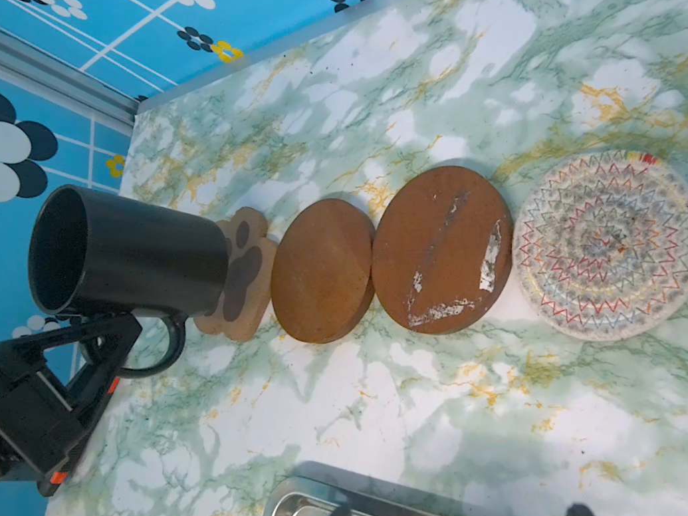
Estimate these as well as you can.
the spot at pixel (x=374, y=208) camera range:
357 mm
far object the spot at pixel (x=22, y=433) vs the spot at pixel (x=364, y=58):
the spot at pixel (x=364, y=58)
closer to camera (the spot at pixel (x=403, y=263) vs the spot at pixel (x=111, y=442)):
the spot at pixel (x=403, y=263)
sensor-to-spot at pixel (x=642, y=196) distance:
212 mm
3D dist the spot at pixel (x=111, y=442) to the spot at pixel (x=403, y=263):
407 mm
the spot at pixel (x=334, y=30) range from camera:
450 mm
